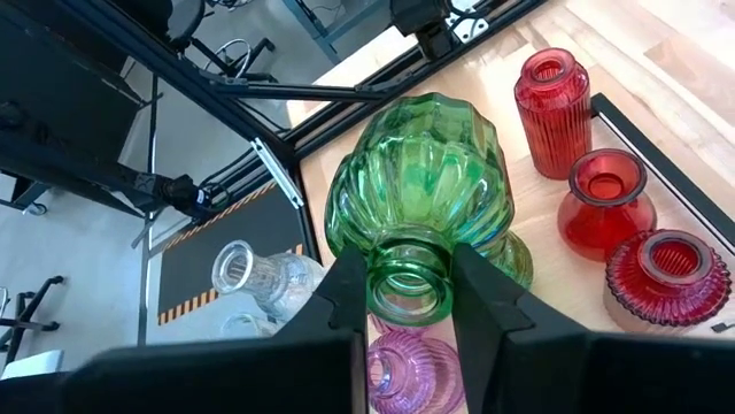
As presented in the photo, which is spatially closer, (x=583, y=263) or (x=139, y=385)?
(x=139, y=385)

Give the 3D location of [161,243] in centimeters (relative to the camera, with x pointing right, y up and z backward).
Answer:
(-123.2, -23.1, -223.8)

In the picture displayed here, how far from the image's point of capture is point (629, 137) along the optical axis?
31.1cm

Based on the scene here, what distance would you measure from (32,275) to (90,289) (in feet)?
3.04

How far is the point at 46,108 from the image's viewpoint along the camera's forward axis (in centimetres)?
250.4

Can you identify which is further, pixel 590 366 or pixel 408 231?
pixel 408 231

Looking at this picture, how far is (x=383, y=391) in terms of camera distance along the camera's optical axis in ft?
0.82

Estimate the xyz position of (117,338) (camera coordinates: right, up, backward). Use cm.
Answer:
(-137.0, -73.9, -204.1)

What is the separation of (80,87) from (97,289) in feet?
5.24

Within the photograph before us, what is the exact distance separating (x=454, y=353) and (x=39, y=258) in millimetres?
3875

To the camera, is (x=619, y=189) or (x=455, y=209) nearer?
(x=455, y=209)

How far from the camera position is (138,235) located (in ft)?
7.77

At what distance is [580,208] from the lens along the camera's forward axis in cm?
28.5

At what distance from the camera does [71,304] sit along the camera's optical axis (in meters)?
2.42

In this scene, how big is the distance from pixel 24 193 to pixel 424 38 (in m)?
3.91

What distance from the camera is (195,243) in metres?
2.12

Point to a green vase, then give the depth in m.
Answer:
(416, 219), 0.108 m

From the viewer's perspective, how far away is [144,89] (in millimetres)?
3548
